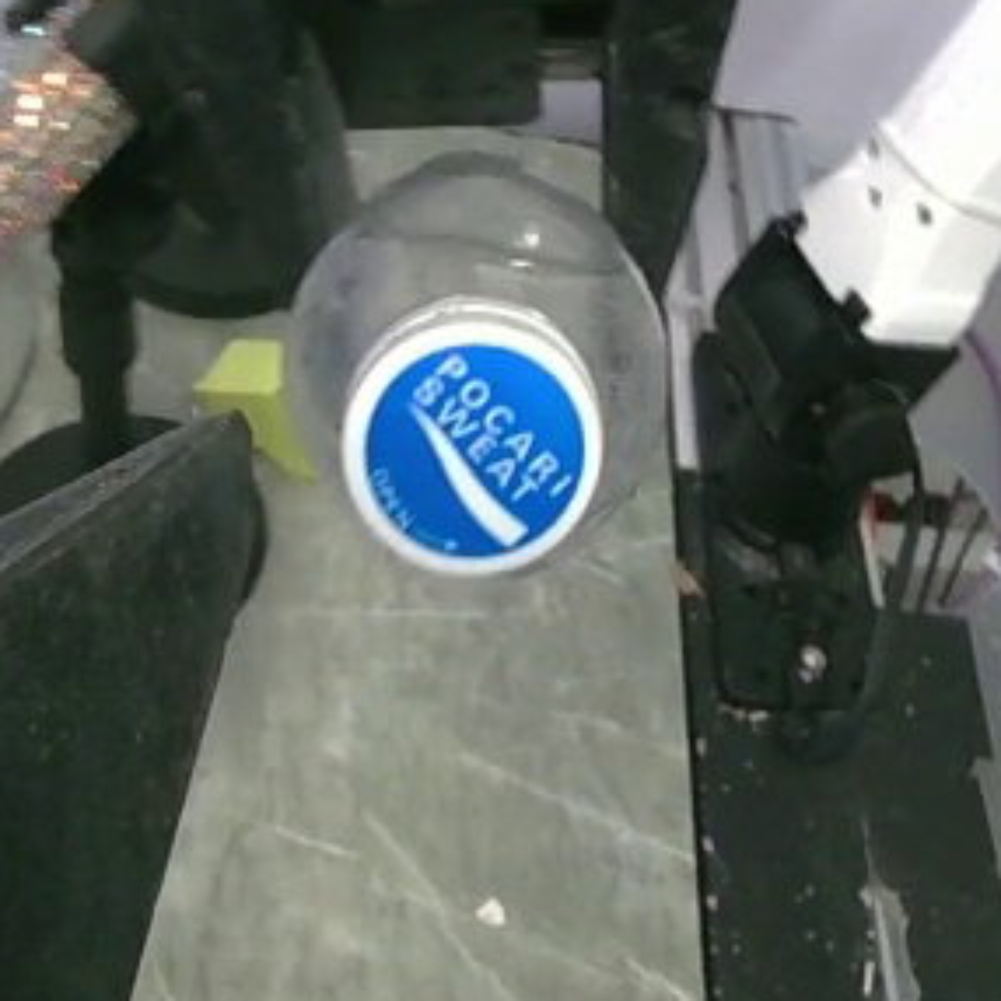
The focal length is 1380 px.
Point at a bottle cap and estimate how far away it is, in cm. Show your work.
Location: (474, 414)
Edge pixels: (446, 573), (500, 302)
Size in pixels = √((500 − 446)² + (573 − 302)²) = 276 px
Physical size ≈ 3.1 cm
Depth = focal length × physical size / size in pixels = 1380 × 3.1 / 276 = 15.5 cm
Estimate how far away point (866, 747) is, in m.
0.538
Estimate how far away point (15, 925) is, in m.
0.097
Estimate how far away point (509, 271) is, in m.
0.192
